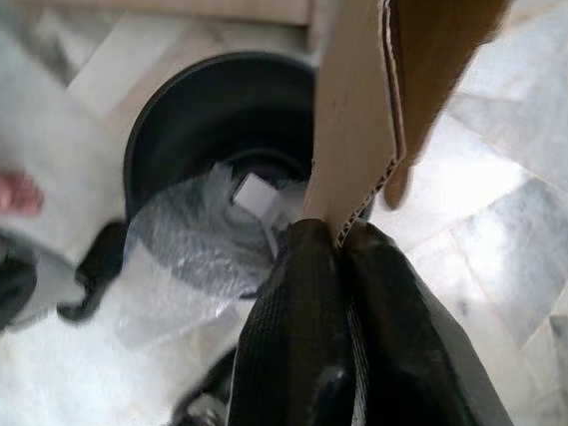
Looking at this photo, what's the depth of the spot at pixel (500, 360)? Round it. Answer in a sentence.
Its depth is about 72 centimetres.
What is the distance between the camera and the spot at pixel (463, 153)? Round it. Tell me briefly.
Looks like 72 centimetres.
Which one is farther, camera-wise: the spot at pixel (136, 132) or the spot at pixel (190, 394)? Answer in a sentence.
The spot at pixel (190, 394) lies farther out.
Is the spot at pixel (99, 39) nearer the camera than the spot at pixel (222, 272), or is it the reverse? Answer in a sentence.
I'd say the spot at pixel (222, 272).
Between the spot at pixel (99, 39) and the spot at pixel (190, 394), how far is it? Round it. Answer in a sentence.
The distance is about 68 centimetres.
